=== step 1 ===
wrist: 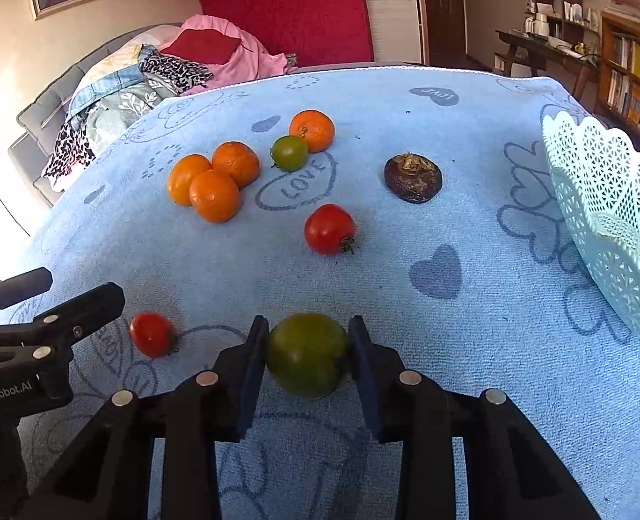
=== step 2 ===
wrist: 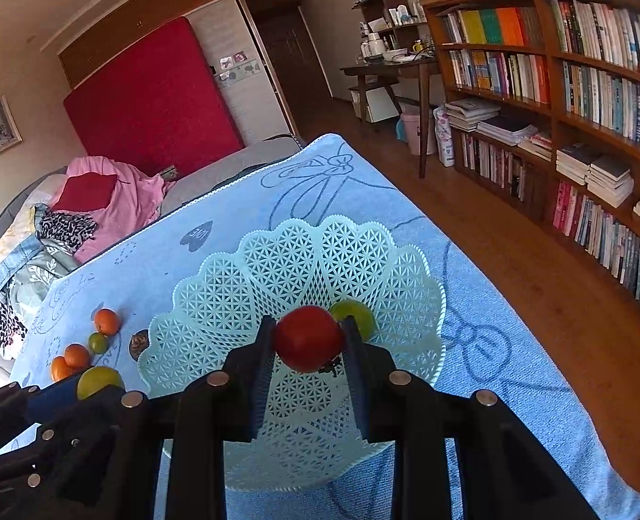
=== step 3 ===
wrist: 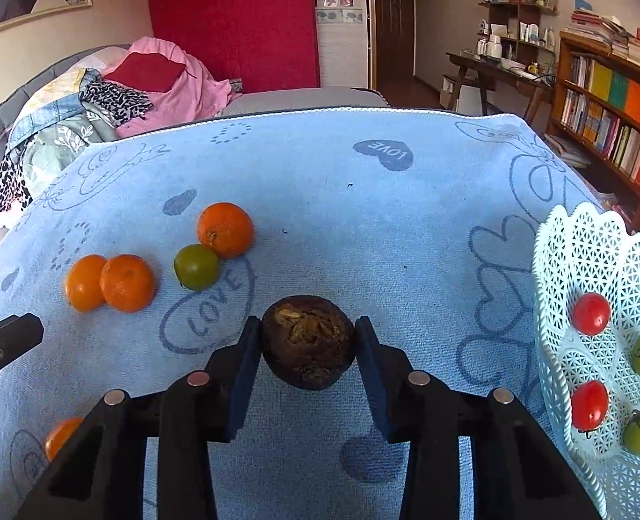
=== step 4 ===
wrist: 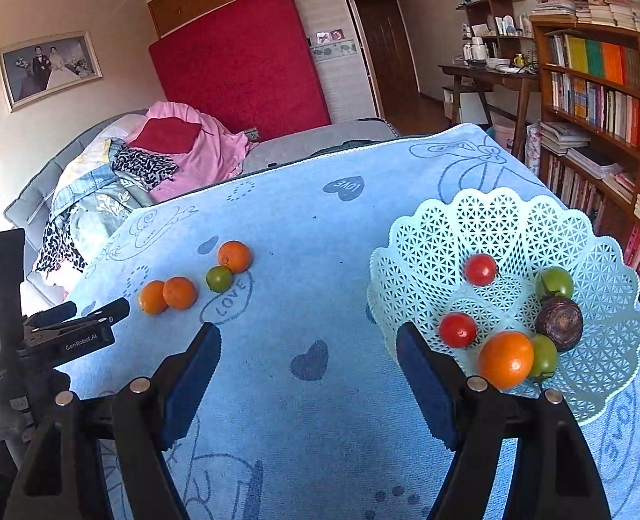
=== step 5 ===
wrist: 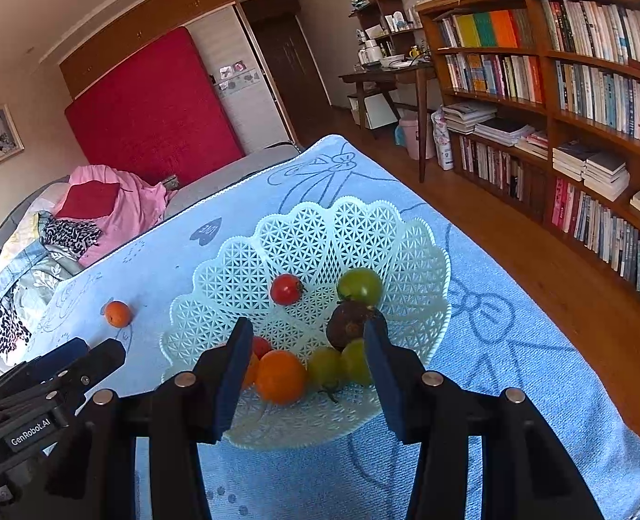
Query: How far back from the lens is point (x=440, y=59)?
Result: 128.6 centimeters
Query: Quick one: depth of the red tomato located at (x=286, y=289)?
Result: 24.6 centimeters
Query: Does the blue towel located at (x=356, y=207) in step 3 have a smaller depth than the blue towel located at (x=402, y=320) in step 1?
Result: No
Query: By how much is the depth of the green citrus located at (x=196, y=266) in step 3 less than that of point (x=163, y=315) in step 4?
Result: 13.9 centimeters
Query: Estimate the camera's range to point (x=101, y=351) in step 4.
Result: 27.3 centimeters
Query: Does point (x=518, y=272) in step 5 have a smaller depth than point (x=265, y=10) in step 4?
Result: Yes
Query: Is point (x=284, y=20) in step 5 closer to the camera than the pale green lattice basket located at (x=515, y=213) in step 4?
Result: No
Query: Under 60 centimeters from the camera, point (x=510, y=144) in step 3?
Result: Yes
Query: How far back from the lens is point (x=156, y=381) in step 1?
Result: 13.1 centimeters
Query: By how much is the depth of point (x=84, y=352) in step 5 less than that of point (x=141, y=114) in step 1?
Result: 59.8 centimeters
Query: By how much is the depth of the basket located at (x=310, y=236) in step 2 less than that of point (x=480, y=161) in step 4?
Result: 11.9 centimeters
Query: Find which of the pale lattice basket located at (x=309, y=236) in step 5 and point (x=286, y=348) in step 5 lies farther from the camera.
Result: The pale lattice basket located at (x=309, y=236) in step 5
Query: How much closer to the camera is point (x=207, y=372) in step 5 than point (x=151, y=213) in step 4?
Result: 48.9 centimeters
